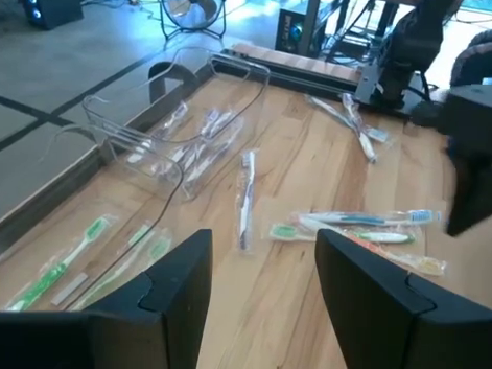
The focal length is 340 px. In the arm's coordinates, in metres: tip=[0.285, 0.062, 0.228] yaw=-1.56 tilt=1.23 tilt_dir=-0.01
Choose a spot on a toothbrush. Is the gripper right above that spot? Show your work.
Toothbrush: pixel (94, 231)
Where the gripper would land: below the image
Offset right in the image ≈ -0.169 m
Offset up in the image ≈ 0.197 m
Image right, in the arm's axes = (cos(yaw), sin(yaw)) = (cos(-1.56), sin(-1.56)) = (0.011, -1.000)
Image up, in the arm's axes = (-sin(yaw), cos(yaw)) = (1.000, 0.011)
Move = offset right · image right + offset up · image up = -0.169 · (0.011, -1.000) + 0.197 · (1.000, 0.011) = (0.195, 0.171) m
New position = tip + move = (0.285, 0.062) + (0.195, 0.171) = (0.480, 0.233) m
Length of the move = √(0.195² + 0.171²) = 0.259 m
Lined up (within 0.02 m)? 0.259 ≥ 0.02, so no
